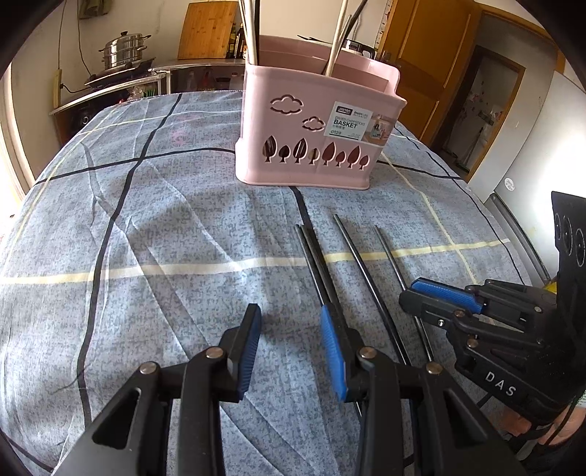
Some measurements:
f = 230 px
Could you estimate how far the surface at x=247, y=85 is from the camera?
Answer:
5.4 inches
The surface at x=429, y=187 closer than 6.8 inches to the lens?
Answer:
No
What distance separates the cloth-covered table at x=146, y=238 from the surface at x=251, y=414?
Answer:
5.3 inches
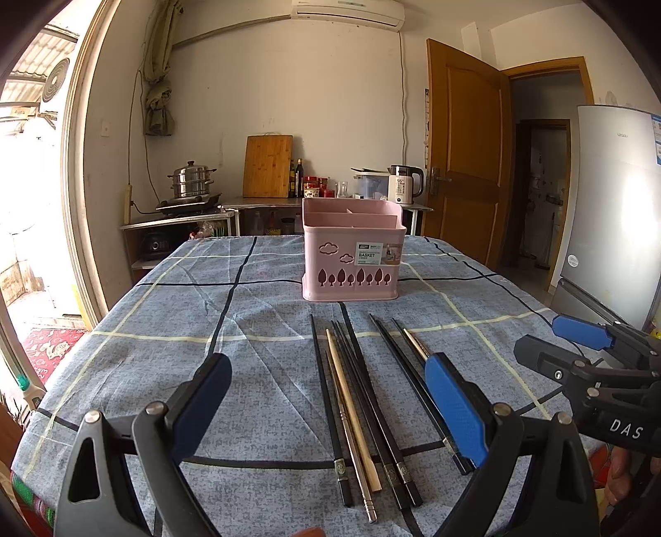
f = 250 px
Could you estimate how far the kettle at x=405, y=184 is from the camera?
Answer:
51.4 inches
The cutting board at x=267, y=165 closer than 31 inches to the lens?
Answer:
No
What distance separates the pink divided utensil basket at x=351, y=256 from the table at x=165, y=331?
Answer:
10.8 inches
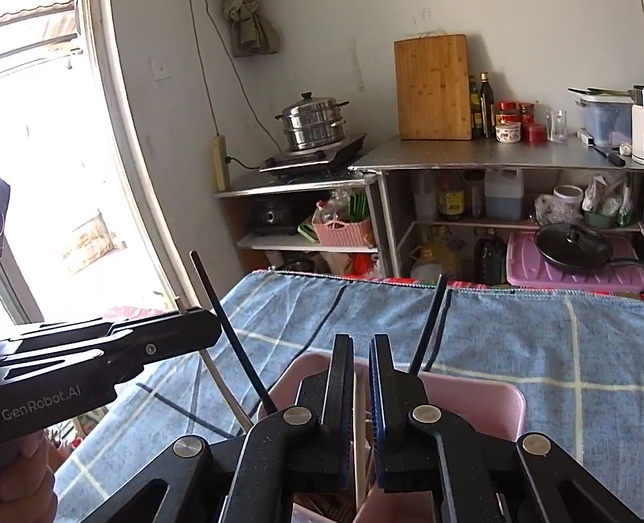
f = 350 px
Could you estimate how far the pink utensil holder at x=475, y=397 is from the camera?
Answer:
7.0 inches
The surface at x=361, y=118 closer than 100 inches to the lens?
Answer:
Yes
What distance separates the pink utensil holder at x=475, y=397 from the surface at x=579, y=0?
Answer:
59.8 inches
